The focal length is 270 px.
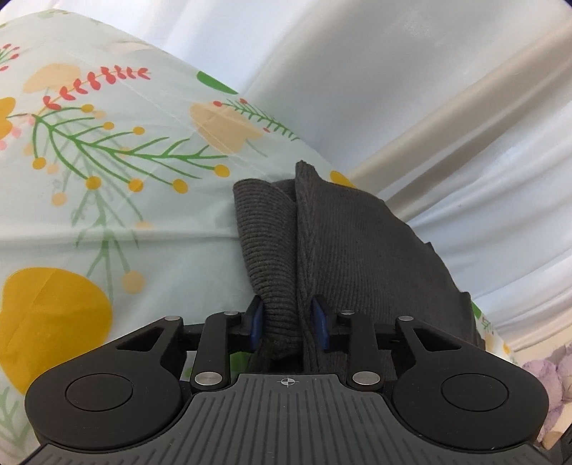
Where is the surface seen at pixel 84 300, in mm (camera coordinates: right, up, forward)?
(-101, -32, 103)

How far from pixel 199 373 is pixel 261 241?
10.1cm

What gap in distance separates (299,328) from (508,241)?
0.508 metres

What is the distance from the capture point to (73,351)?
8.7cm

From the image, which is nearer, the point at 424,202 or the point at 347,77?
the point at 347,77

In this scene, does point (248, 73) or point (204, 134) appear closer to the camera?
point (204, 134)

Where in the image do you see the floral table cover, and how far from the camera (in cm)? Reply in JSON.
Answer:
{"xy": [107, 161], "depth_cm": 14.6}

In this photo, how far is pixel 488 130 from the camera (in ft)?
0.882

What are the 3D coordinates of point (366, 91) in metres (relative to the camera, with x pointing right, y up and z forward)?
(0.096, 0.176, 0.284)

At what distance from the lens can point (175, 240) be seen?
15.4 centimetres

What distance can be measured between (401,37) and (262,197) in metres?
0.254

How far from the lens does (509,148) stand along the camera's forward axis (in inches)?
11.10

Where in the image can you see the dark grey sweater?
[358,250]

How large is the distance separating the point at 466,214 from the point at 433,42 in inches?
11.32

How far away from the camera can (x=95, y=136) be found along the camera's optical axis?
14.7 cm

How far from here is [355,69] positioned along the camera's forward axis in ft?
0.869

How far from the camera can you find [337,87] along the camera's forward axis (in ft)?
0.938

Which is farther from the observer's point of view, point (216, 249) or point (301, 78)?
point (301, 78)

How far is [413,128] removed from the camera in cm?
29.2
